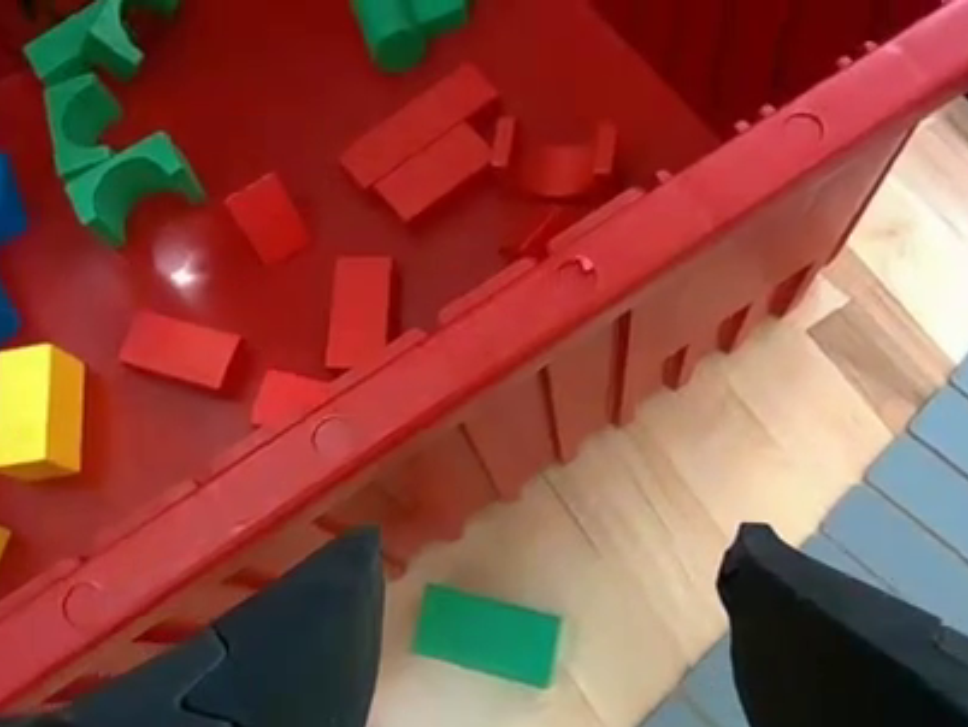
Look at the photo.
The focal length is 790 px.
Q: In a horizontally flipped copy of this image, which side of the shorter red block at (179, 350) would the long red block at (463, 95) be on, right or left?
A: left
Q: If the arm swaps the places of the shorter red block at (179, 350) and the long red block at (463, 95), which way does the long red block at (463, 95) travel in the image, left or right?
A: left
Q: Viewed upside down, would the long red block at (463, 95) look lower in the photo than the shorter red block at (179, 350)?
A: yes
